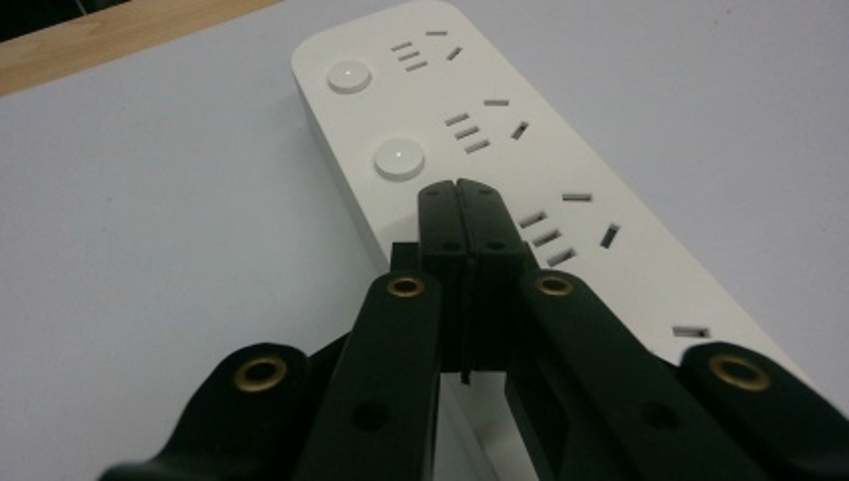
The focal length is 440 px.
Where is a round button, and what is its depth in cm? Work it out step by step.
Location: (397, 157)
Edges: (375, 160), (423, 160)
Span in pixels = 423 - 375 = 48 px
Physical span ≈ 1.4 cm
Depth = focal length × physical span / span in pixels = 440 × 1.4 / 48 = 12.8 cm
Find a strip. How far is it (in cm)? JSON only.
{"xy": [601, 249], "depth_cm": 10.8}
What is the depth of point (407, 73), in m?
0.149
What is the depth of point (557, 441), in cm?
6.4
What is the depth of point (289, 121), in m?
0.186
